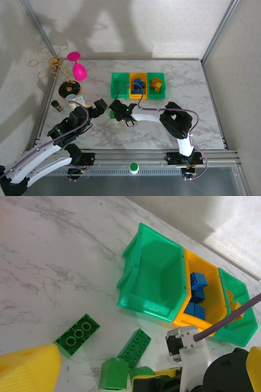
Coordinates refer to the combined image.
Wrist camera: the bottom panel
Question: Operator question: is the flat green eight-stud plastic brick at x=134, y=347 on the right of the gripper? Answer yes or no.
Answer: no

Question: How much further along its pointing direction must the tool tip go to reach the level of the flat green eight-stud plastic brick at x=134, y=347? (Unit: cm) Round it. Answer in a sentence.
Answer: Moving straight along its axis, the tool tip reaches the level of the flat green eight-stud plastic brick at x=134, y=347 after 17 cm.

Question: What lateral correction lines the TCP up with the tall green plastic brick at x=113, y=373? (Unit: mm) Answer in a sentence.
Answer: Measured left/right from the fingertips, the tall green plastic brick at x=113, y=373 sits 59 mm left.

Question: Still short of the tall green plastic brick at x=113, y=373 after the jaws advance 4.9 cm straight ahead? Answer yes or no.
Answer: yes

